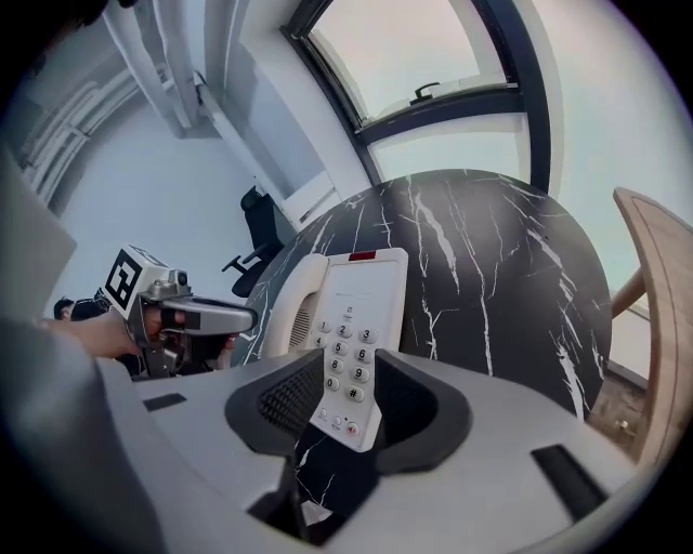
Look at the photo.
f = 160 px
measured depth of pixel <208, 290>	146.9 cm
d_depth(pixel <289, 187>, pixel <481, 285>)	122.1 cm
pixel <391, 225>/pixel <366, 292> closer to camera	Pixel <366, 292>
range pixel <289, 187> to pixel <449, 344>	165.0 cm
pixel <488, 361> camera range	11.8 cm
